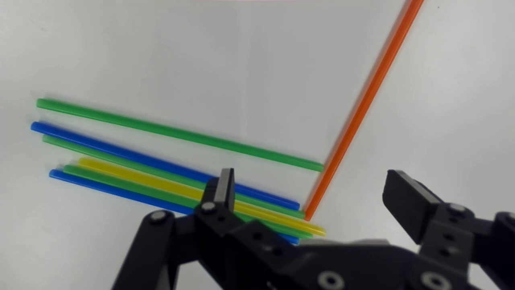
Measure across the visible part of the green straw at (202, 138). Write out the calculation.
Actual size: about 26.2 cm
Edge pixels: (37, 101), (323, 166)
Apparent size = sqrt((323 - 37)^2 + (166 - 101)^2) = 293 px
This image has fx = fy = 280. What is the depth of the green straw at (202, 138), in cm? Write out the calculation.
Depth = focal length * actual size / apparent size = 280 * 26.2 / 293 = 25.0 cm
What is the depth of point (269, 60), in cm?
23.2
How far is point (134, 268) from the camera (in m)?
0.08
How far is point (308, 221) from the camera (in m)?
0.30
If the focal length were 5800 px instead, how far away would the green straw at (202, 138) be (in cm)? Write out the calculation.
Depth = focal length * actual size / apparent size = 5800 * 26.2 / 293 = 518.6 cm
